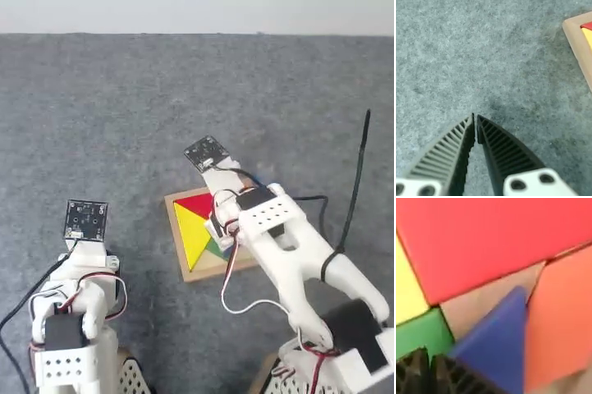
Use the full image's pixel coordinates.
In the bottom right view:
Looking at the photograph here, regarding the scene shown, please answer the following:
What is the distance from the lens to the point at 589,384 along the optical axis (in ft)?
0.467

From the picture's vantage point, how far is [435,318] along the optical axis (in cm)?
12.9

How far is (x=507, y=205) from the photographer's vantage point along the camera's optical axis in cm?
12.6

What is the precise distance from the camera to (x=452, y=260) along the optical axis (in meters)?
0.127

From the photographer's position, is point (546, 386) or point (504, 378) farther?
point (546, 386)

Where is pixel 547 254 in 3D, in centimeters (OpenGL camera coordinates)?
(1.6, 1.2, -13.0)

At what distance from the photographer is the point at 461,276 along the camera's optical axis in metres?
0.128

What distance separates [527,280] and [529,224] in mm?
17

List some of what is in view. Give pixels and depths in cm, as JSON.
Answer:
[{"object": "large red triangle", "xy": [464, 200], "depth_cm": 12.4}, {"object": "dark blue triangle", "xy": [492, 342], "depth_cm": 12.1}]

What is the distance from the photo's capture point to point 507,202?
0.412 feet

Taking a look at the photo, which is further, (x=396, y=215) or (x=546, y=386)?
(x=546, y=386)

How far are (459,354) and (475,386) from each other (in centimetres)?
1.4

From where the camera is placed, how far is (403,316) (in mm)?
129

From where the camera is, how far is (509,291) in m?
0.131

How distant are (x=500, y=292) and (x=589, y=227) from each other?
3.2 cm

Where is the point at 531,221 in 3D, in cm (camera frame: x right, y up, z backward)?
(1.1, 2.2, -12.8)

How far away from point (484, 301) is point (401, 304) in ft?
0.083
